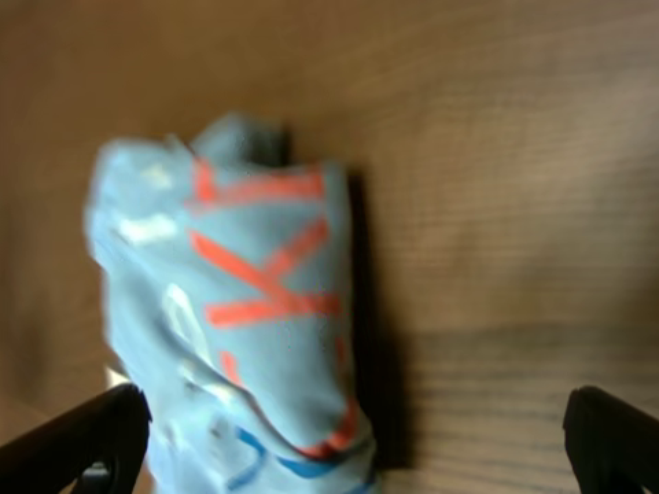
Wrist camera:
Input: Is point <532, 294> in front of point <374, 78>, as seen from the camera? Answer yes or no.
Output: Yes
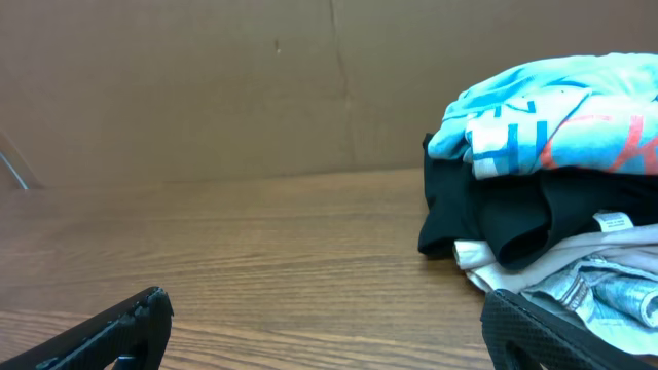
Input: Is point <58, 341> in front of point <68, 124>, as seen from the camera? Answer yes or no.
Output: Yes
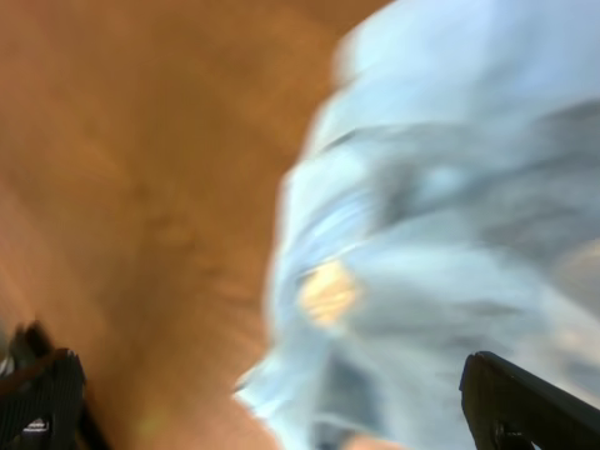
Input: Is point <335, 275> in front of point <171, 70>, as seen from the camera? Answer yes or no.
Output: Yes
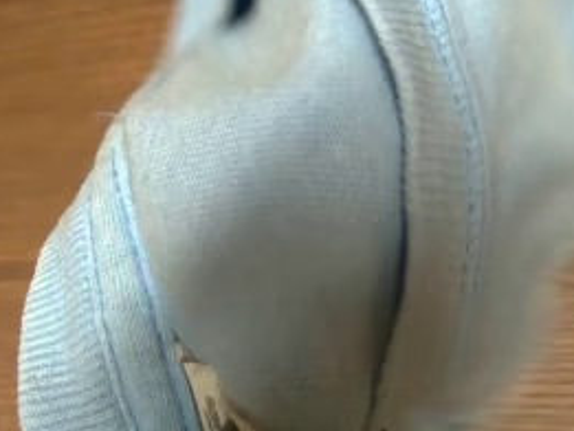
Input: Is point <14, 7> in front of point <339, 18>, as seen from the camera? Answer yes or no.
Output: No
